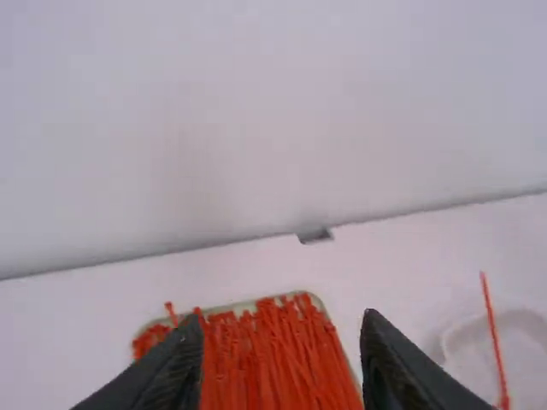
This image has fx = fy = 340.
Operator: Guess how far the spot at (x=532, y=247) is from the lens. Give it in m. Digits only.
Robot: 0.641
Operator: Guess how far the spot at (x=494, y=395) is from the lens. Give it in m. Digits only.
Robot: 0.417
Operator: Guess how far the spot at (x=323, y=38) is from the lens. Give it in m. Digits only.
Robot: 0.444
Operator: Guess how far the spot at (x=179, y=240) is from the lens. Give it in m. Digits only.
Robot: 0.574
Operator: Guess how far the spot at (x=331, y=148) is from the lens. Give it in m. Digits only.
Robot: 0.554
